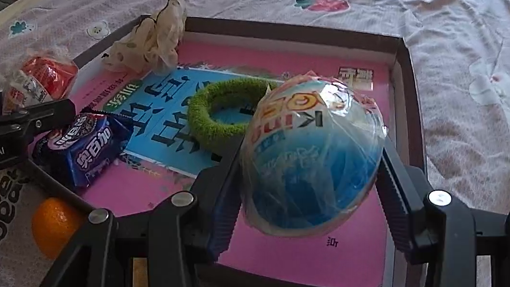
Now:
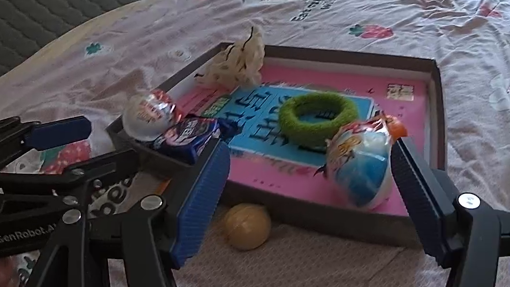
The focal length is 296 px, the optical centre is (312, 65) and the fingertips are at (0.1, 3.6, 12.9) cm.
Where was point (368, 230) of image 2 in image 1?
out of view
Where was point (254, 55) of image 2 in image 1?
[170, 28]
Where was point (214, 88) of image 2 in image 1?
[124, 72]
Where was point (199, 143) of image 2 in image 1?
[79, 147]
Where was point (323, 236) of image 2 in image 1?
out of view
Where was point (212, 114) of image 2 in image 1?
[115, 106]
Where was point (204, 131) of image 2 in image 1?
[90, 131]
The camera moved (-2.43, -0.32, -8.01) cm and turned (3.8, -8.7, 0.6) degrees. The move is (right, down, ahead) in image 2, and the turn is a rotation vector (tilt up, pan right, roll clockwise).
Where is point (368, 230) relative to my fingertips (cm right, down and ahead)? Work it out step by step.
In image 1: out of view, so can't triangulate
Depth ≈ 16.7 cm
Right of the camera ≈ 3.6 cm
Down from the camera ≈ 10.6 cm
From the fingertips = (right, down, depth) - fingertips = (3.6, 10.6, 16.7) - (0.1, 3.6, 12.9) = (3.5, 7.0, 3.8) cm
Between the fingers? no
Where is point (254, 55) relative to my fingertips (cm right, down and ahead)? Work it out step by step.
In image 1: (170, 28)
Lens distortion: too large to triangulate
Depth ≈ 34.2 cm
Right of the camera = (x - centre x) × depth / focal length = (254 - 312) × 34.2 / 296 = -6.7 cm
Down from the camera = (y - centre y) × depth / focal length = (55 - 65) × 34.2 / 296 = -1.2 cm
From the fingertips = (right, down, depth) - fingertips = (-6.7, -1.2, 34.2) - (0.1, 3.6, 12.9) = (-6.8, -4.8, 21.3) cm
Between the fingers? no
